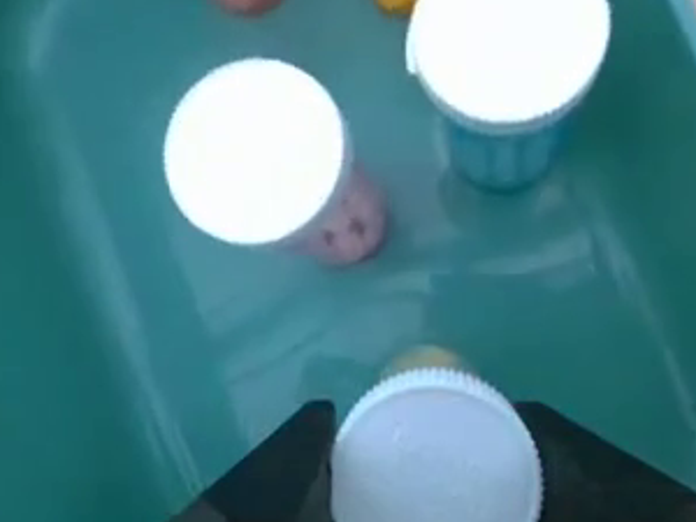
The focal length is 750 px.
Suppose a gust pushed the white cap at 437,486 rightward in the camera's view. Would that bring it nearer to the pinkish bottle at 265,161 side to side?
No
Is it wrong to say the white cap at 437,486 isn't to the left of the pinkish bottle at 265,161?
No
